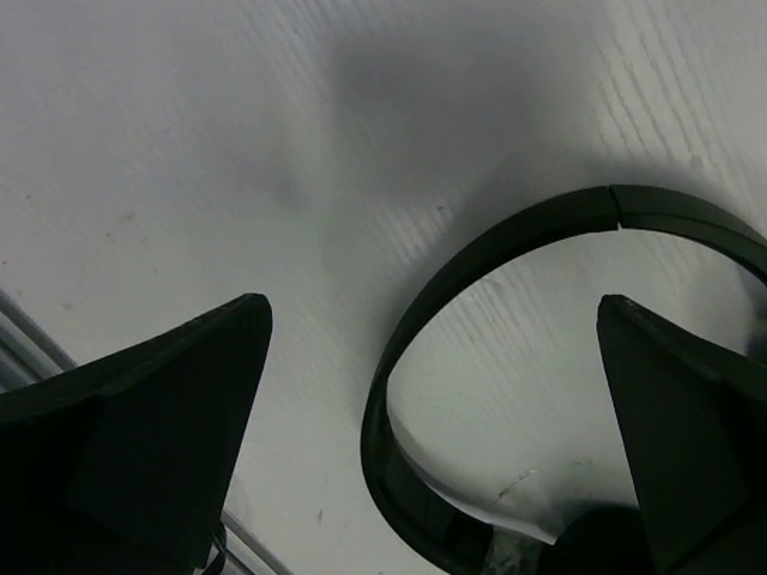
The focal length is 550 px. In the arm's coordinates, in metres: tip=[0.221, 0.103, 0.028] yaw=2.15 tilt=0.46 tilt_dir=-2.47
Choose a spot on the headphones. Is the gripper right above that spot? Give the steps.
Headphones: pixel (454, 540)
Going straight down, the gripper lands at: (441, 249)
Offset right in the image ≈ 0.004 m
Offset up in the image ≈ -0.124 m
Image right, in the arm's axes = (cos(yaw), sin(yaw)) = (cos(2.15), sin(2.15)) = (-0.547, 0.837)
Image up, in the arm's axes = (-sin(yaw), cos(yaw)) = (-0.837, -0.547)
Move = offset right * image right + offset up * image up = 0.004 * (-0.547, 0.837) + (-0.124) * (-0.837, -0.547) = (0.102, 0.071) m
New position = tip + move = (0.221, 0.103) + (0.102, 0.071) = (0.323, 0.174) m
Distance to move = sqrt(0.102^2 + 0.071^2) = 0.124 m
Lined up (within 0.02 m)? 0.124 >= 0.02, so no
